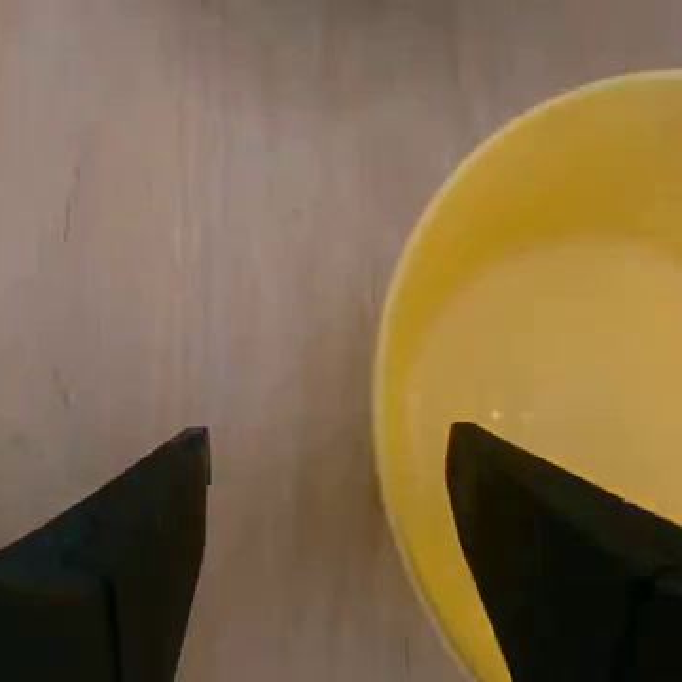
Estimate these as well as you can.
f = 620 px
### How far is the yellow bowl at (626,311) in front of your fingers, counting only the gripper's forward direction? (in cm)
3.9 centimetres.

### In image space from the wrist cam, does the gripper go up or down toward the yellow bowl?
Up.

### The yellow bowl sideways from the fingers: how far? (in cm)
Right by 7.3 centimetres.

